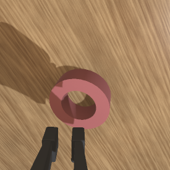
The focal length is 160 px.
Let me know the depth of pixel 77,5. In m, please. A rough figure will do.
0.11 m
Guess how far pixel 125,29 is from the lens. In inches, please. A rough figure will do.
5 in
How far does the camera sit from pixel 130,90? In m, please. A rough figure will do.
0.14 m
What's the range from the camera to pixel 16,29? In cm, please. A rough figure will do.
13 cm
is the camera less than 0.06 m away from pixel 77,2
no
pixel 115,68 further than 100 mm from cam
yes
